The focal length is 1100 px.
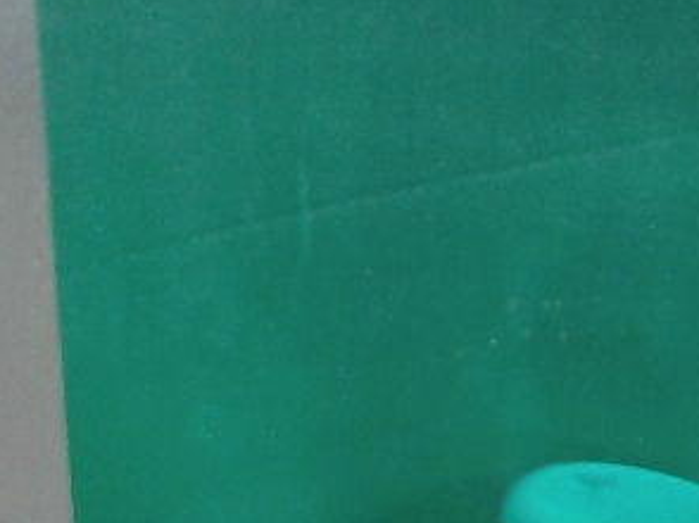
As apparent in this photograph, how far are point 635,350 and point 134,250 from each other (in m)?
0.07

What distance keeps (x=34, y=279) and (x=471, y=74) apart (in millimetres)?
119

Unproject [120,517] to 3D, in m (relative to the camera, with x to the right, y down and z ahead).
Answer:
(-0.031, 0.035, 0.151)

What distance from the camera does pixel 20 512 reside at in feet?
0.76

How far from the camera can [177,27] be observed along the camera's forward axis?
14.1 cm

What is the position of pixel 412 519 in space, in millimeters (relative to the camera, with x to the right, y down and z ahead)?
(8, 35, 146)

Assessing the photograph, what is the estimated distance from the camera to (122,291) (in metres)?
0.15

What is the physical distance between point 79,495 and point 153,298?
0.03 m

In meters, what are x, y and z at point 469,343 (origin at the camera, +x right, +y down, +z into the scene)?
(0.016, 0.011, 0.142)

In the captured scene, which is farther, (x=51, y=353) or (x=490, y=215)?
(x=51, y=353)

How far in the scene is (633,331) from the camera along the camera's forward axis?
0.14 meters

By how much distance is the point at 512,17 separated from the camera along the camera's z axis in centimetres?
13.6

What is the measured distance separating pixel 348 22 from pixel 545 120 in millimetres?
27

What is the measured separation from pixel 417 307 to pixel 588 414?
27mm

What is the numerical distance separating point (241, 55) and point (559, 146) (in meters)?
0.04

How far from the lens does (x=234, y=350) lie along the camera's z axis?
0.15 meters

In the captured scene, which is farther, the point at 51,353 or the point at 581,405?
the point at 51,353

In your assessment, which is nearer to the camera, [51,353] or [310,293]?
[310,293]

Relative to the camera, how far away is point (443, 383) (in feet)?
0.47

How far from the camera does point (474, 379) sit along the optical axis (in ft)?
0.47

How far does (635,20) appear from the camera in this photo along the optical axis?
0.13m
